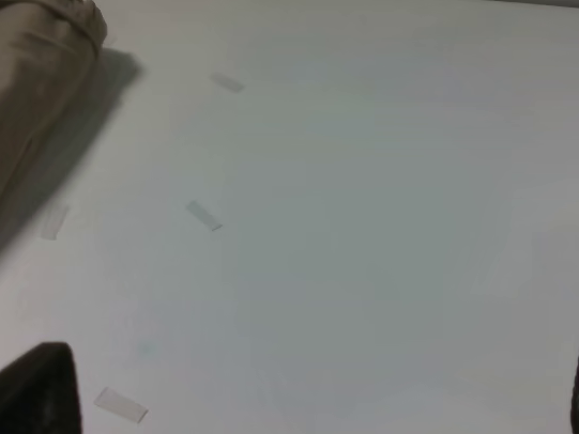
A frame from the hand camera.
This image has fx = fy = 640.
Which one's nearer, the point at (188,380) or the point at (277,41)? -> point at (188,380)
What distance separates the point at (138,225) from the camera, in metres? Digits only. -> 0.459
Give me the difference in range between the point at (82,168) and the point at (382,291), the first being farther. I need it in metres. Digits only. -> 0.064
Quick check: how far is the point at (188,380) from the point at (138,225), in metres? Digits only. -> 0.126
